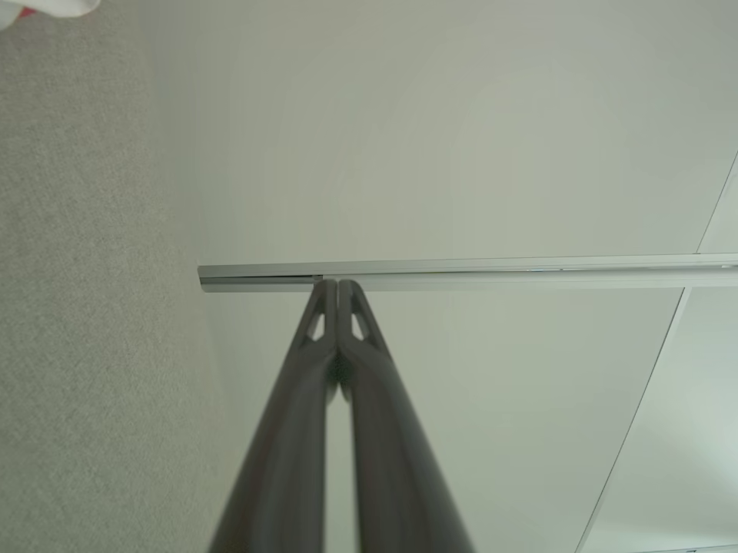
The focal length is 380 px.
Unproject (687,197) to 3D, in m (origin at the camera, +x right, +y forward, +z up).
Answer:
(0.489, 0.585, 0.121)

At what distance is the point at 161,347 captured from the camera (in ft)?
0.941

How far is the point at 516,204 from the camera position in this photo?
58.4 cm

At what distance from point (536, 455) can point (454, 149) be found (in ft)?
2.148

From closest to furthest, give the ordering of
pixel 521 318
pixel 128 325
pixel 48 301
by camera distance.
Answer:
pixel 48 301 < pixel 128 325 < pixel 521 318

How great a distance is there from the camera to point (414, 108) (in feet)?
1.708

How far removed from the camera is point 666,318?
0.702 meters

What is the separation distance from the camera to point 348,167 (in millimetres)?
554

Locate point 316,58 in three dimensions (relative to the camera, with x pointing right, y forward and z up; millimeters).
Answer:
(-70, 492, 293)

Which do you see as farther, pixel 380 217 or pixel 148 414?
pixel 380 217

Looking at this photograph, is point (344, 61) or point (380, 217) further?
point (380, 217)

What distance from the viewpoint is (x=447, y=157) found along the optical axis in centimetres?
54.9

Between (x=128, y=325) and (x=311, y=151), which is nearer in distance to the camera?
(x=128, y=325)

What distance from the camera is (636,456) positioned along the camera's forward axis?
2.636 ft

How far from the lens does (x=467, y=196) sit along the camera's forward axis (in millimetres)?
578

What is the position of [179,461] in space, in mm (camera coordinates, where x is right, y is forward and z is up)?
(-159, 309, -157)

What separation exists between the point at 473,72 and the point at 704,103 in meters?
0.330

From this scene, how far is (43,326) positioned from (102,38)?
18.1 centimetres

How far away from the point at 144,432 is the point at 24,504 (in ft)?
0.320

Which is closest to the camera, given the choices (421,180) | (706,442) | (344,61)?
(344,61)

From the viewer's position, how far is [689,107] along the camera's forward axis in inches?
20.60

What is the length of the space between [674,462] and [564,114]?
2.522ft

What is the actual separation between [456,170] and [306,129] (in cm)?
22.6
